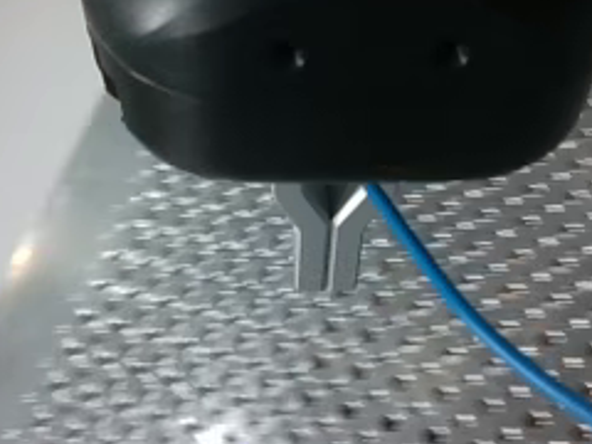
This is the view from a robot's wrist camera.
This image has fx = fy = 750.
Camera distance of the surface at <479, 191>? Reply in plain English.

The camera is separated from the surface at <479, 191> by 15.7 inches.

Where along the depth axis is the surface at <561, 240>, counting from the camera? Reply in plain English.

From the lens, the surface at <561, 240> is about 14.9 inches away.

I need to know: is the surface at <159, 331> over 7 inches from the camera? Answer yes or no.

Yes.

delta depth the surface at <70, 151> vs the surface at <114, 405>? Reply in plain English.

The surface at <70, 151> is farther from the camera than the surface at <114, 405> by 3.6 inches.

